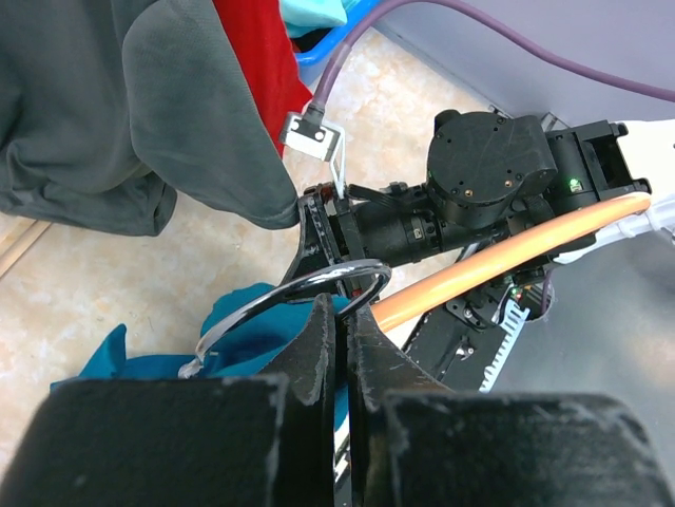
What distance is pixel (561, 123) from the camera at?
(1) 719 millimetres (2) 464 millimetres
(1) 719 millimetres
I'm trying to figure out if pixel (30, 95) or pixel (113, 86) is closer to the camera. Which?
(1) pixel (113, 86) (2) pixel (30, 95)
(1) pixel (113, 86)
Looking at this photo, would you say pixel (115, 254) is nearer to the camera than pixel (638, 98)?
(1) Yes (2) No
(1) Yes
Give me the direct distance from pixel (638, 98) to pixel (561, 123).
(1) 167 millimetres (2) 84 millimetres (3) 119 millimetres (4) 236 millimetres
(3) 119 millimetres
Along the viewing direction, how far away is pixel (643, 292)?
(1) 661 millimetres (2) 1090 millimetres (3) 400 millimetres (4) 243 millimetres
(1) 661 millimetres
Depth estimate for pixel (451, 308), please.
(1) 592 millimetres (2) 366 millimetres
(1) 592 millimetres
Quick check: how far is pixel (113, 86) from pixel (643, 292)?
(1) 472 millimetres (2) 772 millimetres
(2) 772 millimetres
